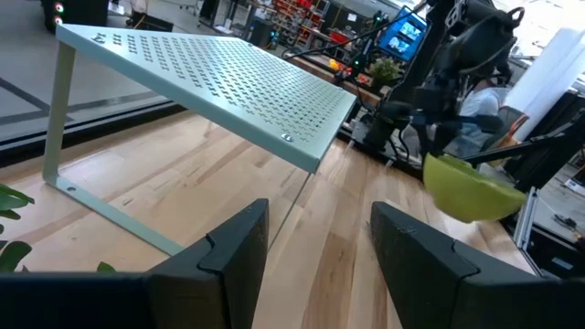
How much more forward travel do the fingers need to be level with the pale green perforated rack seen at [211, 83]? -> 0.167 meters along the approach axis.
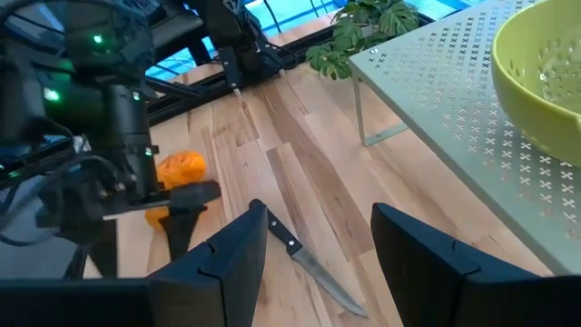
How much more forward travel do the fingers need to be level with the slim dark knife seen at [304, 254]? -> 0.201 meters along the approach axis.
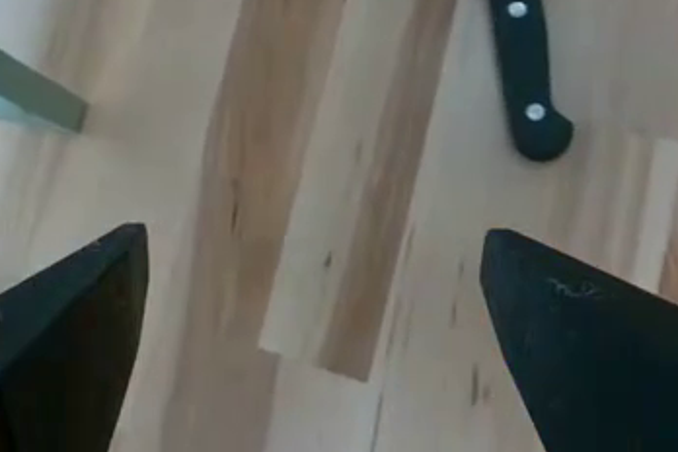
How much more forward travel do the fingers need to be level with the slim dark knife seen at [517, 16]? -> 0.140 meters along the approach axis.
